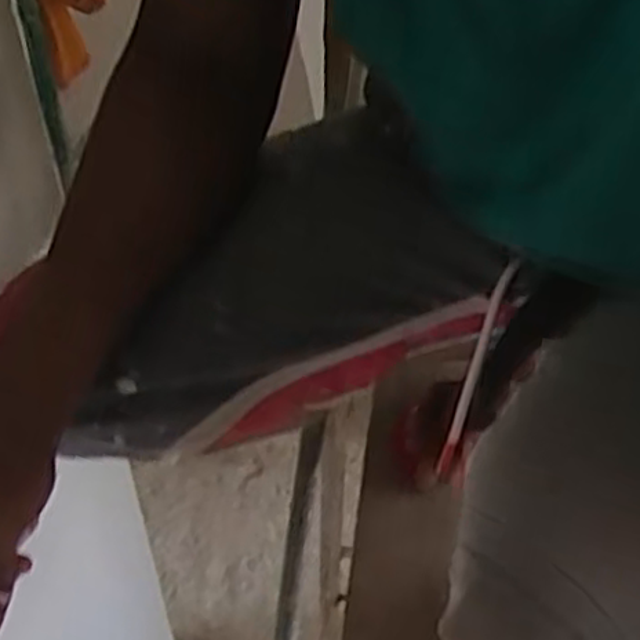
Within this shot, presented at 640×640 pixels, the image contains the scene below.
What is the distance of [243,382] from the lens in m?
0.50

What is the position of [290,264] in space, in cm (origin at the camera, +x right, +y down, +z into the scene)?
(-1.7, -3.1, 51.5)

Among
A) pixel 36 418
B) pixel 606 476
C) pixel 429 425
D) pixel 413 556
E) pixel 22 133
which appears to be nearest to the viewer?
pixel 606 476

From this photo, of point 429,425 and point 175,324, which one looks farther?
point 429,425

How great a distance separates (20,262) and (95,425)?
492 millimetres

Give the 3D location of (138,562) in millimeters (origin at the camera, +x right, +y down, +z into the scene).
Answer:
(-335, 447, 1634)

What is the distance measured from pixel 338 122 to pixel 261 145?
0.05 metres

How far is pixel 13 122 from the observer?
3.120ft

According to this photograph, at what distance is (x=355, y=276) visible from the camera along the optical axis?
515 millimetres

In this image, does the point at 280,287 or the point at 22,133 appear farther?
the point at 22,133

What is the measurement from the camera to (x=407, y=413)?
30.17 inches

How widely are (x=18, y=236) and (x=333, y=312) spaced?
1.864ft

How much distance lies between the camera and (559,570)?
22.1cm

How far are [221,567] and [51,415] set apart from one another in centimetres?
184.5

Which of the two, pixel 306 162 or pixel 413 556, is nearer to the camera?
pixel 306 162

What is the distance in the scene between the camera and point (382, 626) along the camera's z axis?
632mm

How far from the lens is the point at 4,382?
47.9 centimetres

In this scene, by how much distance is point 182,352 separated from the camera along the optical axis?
496 mm

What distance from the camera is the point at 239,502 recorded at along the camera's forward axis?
2356mm

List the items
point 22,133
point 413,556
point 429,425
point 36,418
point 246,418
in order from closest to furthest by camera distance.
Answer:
point 36,418
point 246,418
point 413,556
point 429,425
point 22,133

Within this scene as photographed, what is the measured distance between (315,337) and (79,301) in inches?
5.15

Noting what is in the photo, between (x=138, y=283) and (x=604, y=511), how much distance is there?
13.23 inches

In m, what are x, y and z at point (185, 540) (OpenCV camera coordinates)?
(-0.351, 0.573, 2.308)
